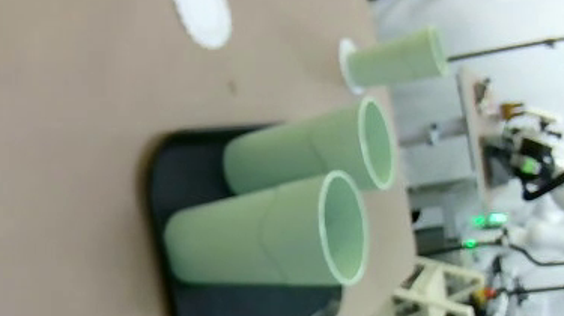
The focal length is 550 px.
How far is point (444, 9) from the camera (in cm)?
262.3
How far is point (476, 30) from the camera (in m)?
2.612
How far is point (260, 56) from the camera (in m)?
0.659
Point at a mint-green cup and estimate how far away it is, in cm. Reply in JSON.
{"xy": [301, 232], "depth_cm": 38.8}
